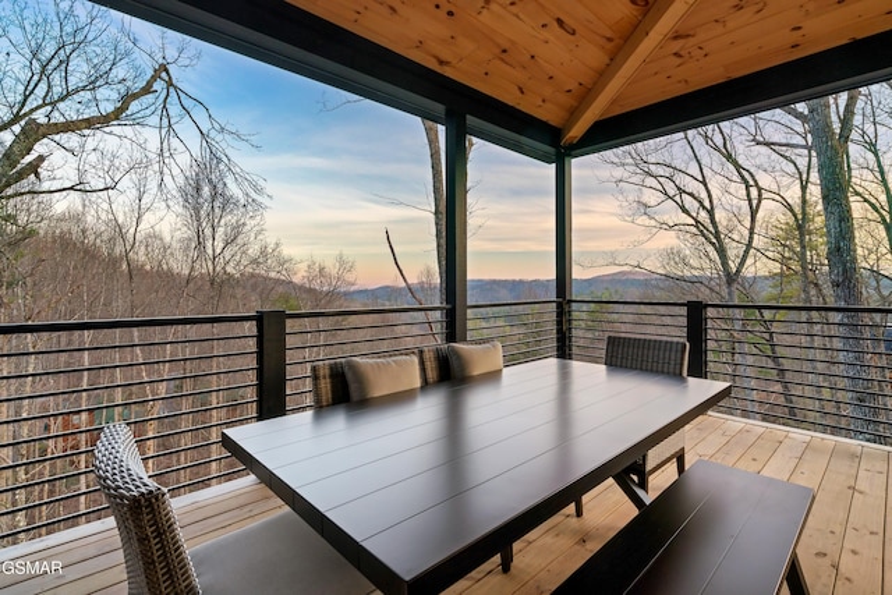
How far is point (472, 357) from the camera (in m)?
2.383
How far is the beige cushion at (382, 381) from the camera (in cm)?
196.6
